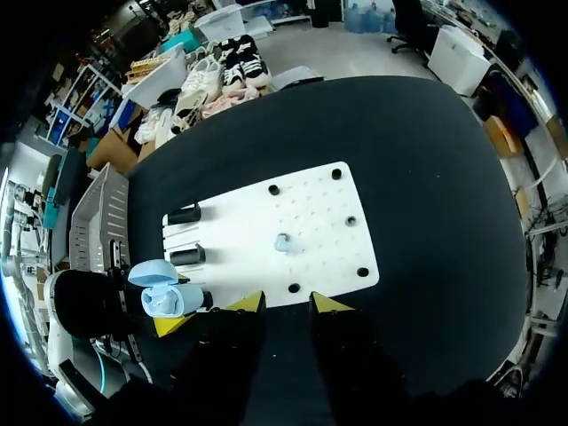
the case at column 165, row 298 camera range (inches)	4.0
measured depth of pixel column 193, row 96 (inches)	21.7
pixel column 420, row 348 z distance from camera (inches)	6.5
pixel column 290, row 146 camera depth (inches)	10.0
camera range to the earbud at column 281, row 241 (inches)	7.5
